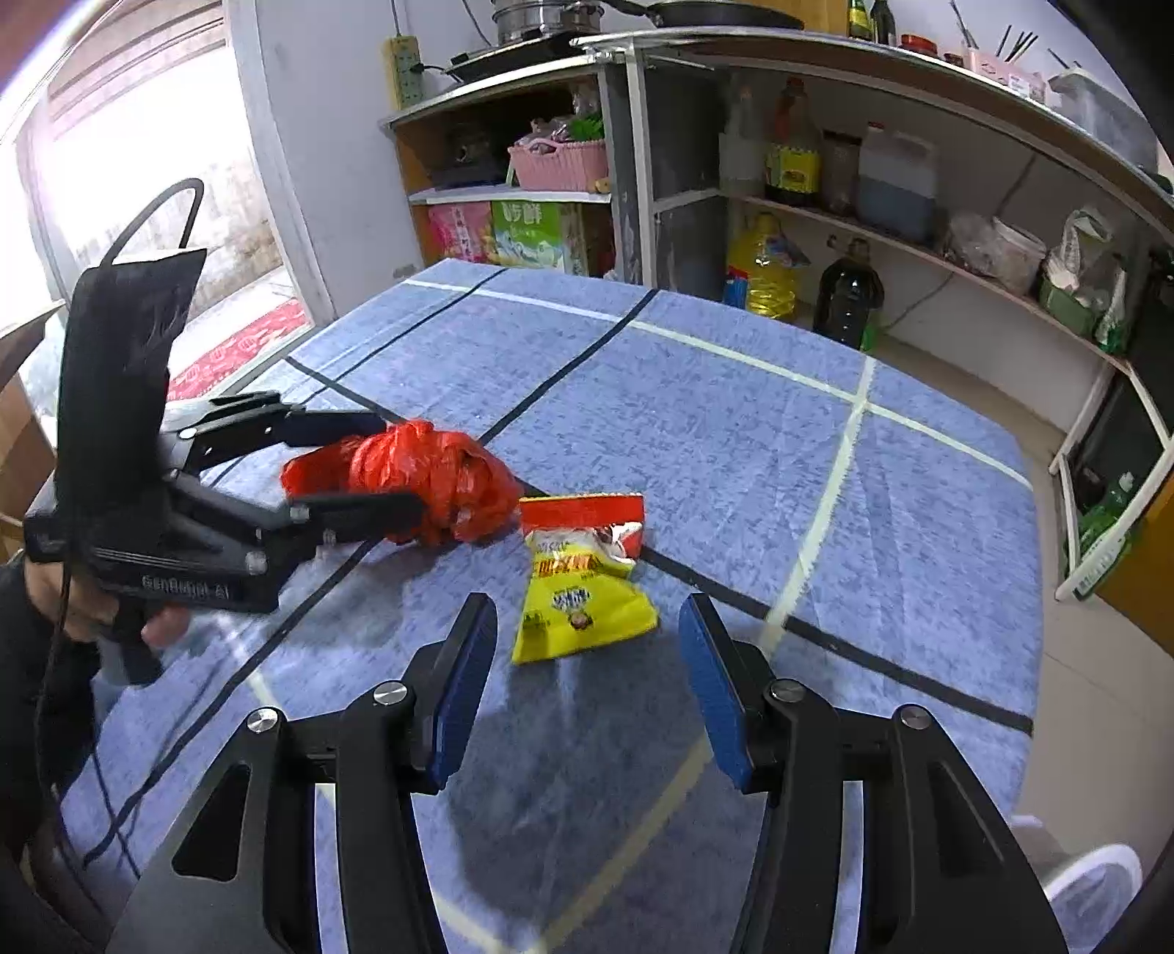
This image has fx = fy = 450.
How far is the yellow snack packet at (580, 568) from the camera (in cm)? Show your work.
True size ≈ 5.5 cm
Edge pixels: (577, 497), (585, 649)
Apparent size = √((585 - 577)² + (649 - 497)²) = 152 px
Distance = focal length · true size / apparent size = 450 · 5.5 / 152 = 16.3 cm
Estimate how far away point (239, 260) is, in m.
2.369
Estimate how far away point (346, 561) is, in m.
0.191
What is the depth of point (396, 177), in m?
0.902
